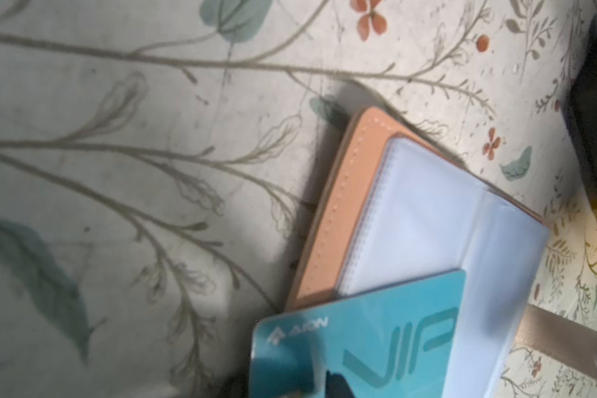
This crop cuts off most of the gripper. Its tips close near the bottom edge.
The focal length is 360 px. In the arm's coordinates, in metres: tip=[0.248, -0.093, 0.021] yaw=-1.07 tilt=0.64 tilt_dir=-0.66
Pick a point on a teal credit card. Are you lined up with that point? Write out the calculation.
Teal credit card: pixel (378, 336)
Spot straight below the gripper: (281, 393)
Error right in the image ~ 0.037 m
Error up in the image ~ 0.003 m
Image right, in the arm's axes = (cos(yaw), sin(yaw)) = (cos(-1.07), sin(-1.07)) = (0.480, -0.877)
Image up, in the arm's axes = (-sin(yaw), cos(yaw)) = (0.877, 0.480)
Move = error right * image right + error up * image up = 0.037 * (0.480, -0.877) + 0.003 * (0.877, 0.480) = (0.020, -0.031) m
Goal = tip + move = (0.248, -0.093) + (0.020, -0.031) = (0.268, -0.124) m
Distance to move = sqrt(0.020**2 + (-0.031)**2) = 0.037 m
Lined up (within 0.02 m)? 0.037 >= 0.02, so no
